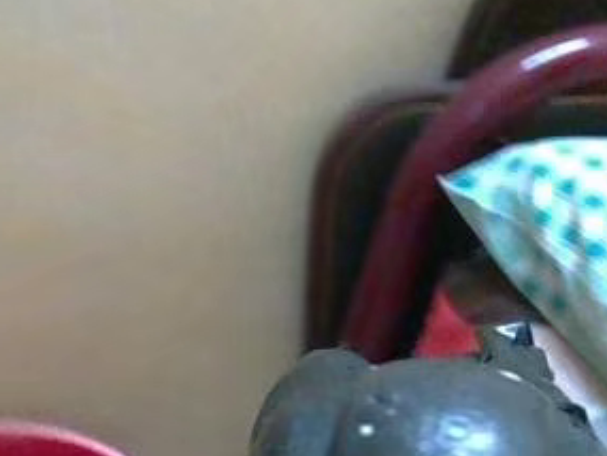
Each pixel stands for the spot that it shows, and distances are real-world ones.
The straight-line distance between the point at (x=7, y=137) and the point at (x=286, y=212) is 24.1cm.
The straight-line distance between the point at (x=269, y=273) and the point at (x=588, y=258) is 34.5cm.
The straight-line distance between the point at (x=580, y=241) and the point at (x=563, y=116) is 16.6cm.
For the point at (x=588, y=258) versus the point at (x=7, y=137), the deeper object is the point at (x=7, y=137).
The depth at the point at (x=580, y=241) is 55.7cm.
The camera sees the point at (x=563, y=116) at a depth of 68.9cm.
